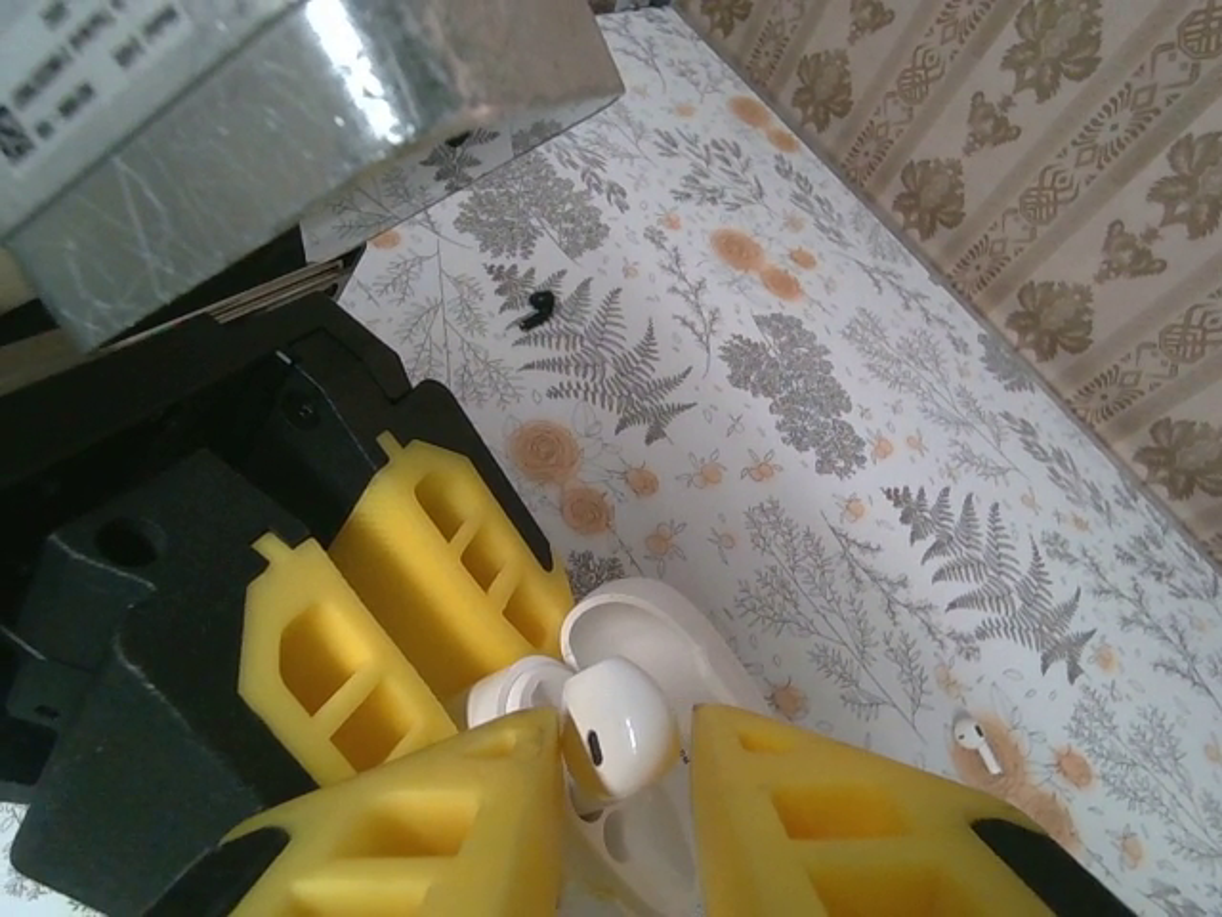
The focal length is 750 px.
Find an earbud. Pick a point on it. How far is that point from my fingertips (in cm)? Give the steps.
Where the fingertips would meet: pixel (626, 742), depth ≈ 9.3 cm
Earbud: pixel (621, 726), depth ≈ 8.6 cm
Ahead = object depth - fingertip depth = 8.6 - 9.3 = -0.7 cm
Right of the fingertips ≈ -0.1 cm
Down from the fingertips ≈ -0.5 cm
Distance = √(ahead² + right² + down²) = √((-0.7)² + (-0.1)² + (-0.5)²) = 0.9 cm
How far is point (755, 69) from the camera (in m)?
0.71
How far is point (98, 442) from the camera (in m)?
0.08
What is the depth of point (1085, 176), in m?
0.53
